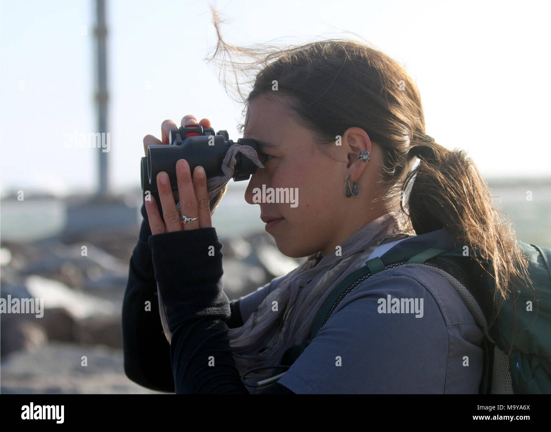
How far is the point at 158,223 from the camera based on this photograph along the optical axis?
4.83 ft

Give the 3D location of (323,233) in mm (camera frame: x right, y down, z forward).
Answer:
(142, 52, 1513)

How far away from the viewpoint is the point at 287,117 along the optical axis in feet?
4.97

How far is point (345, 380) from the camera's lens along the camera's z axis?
3.63 ft

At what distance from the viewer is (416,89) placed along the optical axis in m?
1.64

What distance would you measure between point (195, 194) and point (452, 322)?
767 mm

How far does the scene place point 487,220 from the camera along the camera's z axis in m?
1.37

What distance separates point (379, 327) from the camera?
1.11 metres

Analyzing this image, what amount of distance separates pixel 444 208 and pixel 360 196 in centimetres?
25

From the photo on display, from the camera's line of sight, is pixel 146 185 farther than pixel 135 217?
No

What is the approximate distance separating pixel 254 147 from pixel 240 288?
4.84 meters

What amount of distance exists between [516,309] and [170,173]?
0.98 meters

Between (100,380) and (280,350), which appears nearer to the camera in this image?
(280,350)

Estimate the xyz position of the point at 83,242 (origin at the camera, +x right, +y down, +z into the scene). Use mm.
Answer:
(-4038, 558, 10703)

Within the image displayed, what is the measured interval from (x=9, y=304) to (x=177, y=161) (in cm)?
400

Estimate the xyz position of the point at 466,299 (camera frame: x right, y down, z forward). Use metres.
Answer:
(0.45, 0.20, 1.20)

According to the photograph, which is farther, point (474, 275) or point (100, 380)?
point (100, 380)

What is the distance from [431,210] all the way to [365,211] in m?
0.20

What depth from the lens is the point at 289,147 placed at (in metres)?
1.49

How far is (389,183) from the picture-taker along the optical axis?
5.14ft

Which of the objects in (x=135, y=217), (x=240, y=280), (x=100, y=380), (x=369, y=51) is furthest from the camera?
(x=135, y=217)

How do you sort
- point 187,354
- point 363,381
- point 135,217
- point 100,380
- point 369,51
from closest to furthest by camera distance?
point 363,381 < point 187,354 < point 369,51 < point 100,380 < point 135,217
